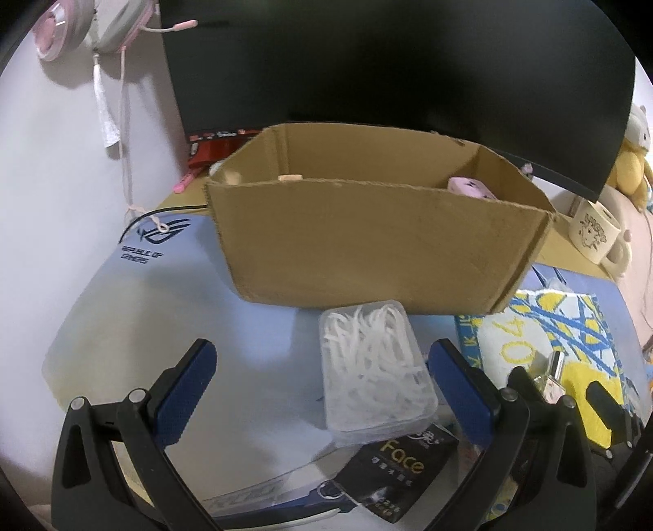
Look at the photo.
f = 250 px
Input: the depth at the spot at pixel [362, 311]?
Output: 6.3 in
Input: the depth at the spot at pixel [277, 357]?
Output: 6.7 in
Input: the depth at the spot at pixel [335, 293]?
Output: 6.8 in
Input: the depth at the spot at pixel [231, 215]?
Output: 5.4 in
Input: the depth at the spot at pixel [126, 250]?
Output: 10.2 in
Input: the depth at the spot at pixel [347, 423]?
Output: 4.0 in
